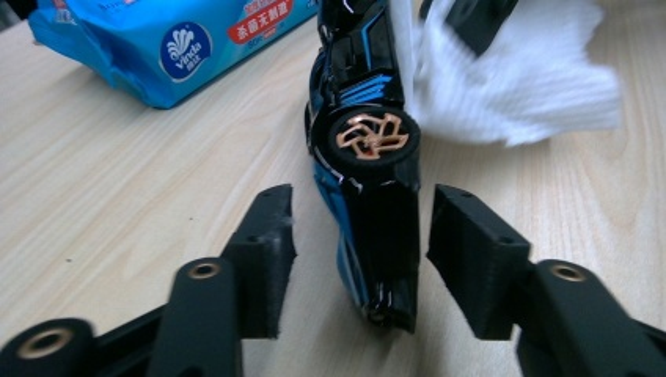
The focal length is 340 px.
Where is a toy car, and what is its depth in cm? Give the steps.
Position in the image: (362, 131)
Edge pixels: (314, 165), (417, 165)
Size in the image = 417 − 314 = 103 px
Real size ≈ 2.5 cm
Distance = focal length × real size ÷ size in the image = 340 × 2.5 ÷ 103 = 8.3 cm
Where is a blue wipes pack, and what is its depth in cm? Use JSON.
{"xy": [157, 44], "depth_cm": 18.9}
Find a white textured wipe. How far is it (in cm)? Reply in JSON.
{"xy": [519, 95], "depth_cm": 12.8}
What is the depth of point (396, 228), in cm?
8.1
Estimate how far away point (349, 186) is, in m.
0.08
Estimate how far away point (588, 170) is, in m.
0.15
